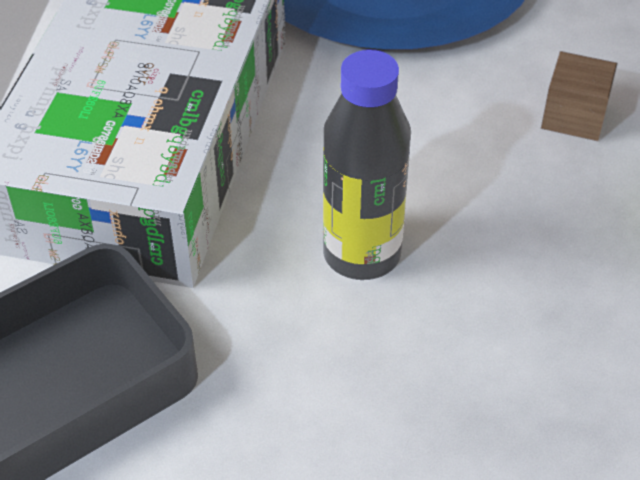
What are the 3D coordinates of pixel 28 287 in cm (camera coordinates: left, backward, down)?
(16.2, -63.5, 2.6)

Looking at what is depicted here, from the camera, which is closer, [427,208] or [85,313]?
[85,313]

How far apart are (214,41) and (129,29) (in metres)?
0.057

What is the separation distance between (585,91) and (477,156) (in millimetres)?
80

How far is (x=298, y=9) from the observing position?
0.835 meters

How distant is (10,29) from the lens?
5.949 feet

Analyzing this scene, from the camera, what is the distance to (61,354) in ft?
2.101

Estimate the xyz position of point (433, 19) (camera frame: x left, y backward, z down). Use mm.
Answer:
(-83, -833, -161)

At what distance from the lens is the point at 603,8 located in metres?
0.856

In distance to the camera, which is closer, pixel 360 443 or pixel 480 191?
pixel 360 443

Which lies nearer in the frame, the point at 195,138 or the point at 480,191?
the point at 195,138

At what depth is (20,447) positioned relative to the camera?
563mm

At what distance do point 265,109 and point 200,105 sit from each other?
0.102m

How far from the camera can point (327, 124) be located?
0.617 m

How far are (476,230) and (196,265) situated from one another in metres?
0.174

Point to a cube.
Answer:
(578, 95)

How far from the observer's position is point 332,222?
2.149 feet

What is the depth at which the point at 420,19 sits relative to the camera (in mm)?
836
